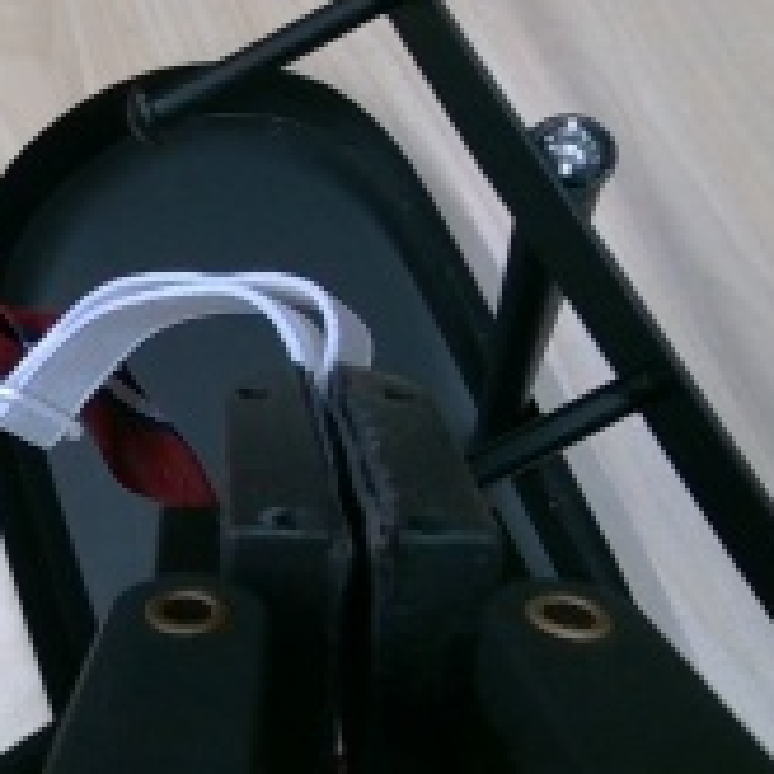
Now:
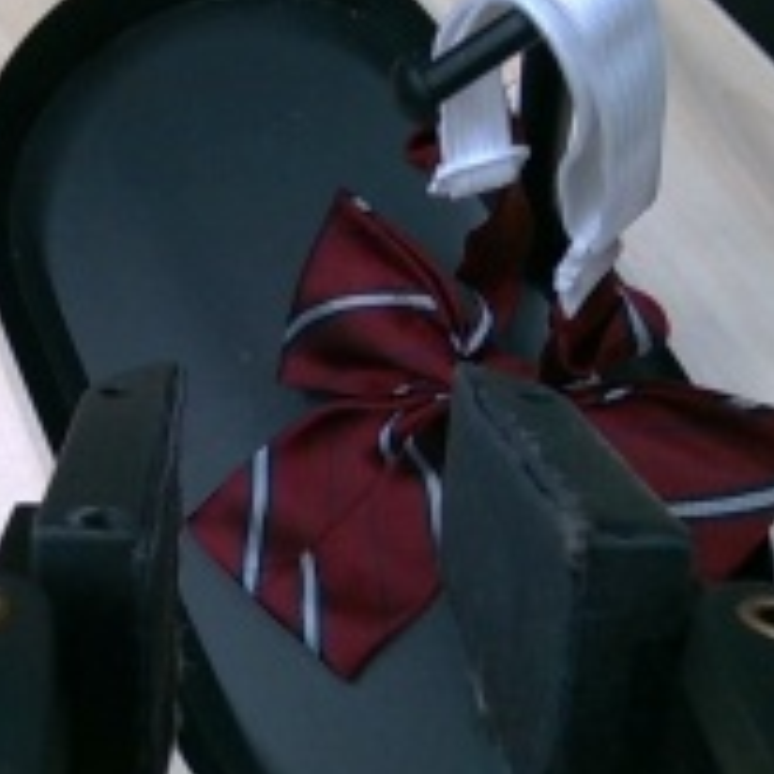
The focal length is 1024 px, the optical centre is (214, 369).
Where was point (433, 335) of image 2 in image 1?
hidden
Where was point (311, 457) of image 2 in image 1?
hidden
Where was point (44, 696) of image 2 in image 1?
on the gripper
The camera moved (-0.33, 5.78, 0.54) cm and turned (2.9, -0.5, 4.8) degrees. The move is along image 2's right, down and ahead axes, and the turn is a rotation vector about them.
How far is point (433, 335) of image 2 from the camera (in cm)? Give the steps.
Match in image 1: hidden, so can't triangulate
Depth by eye ≈ 25.6 cm
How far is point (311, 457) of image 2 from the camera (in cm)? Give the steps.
Match in image 1: hidden, so can't triangulate
Depth by eye ≈ 28.2 cm
